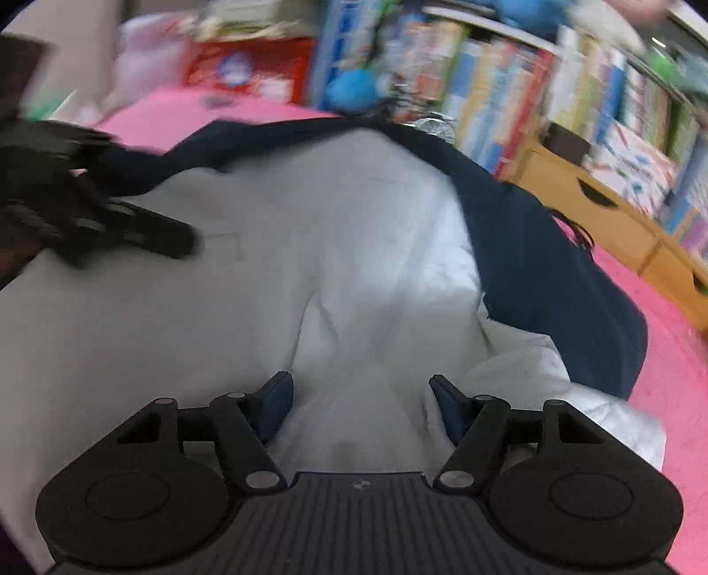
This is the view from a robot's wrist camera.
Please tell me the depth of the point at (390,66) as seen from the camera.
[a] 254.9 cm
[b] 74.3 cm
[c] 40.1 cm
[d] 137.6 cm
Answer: [c] 40.1 cm
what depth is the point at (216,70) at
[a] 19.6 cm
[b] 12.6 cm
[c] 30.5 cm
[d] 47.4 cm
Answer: [d] 47.4 cm
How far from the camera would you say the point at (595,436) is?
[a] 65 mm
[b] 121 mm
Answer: [a] 65 mm
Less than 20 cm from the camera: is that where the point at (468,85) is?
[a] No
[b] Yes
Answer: [a] No
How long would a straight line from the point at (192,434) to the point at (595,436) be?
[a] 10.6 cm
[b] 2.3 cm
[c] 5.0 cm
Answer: [a] 10.6 cm
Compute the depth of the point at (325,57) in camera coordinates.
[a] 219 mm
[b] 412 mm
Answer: [b] 412 mm
